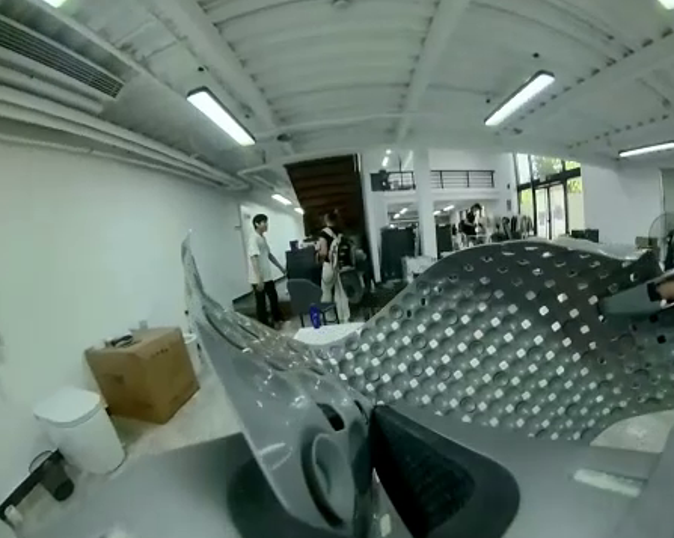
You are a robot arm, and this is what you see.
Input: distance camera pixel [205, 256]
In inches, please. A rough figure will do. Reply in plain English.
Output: Relative to the camera, pixel [205, 256] sits at a depth of 136in.
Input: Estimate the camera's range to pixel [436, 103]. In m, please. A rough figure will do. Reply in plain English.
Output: Along the camera's viewing axis, pixel [436, 103] is 2.39m out.
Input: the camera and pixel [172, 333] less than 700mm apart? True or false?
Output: false
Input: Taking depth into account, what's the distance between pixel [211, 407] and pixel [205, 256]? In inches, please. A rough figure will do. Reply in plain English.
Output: Straight-line distance, pixel [211, 407] to pixel [205, 256]: 99in.
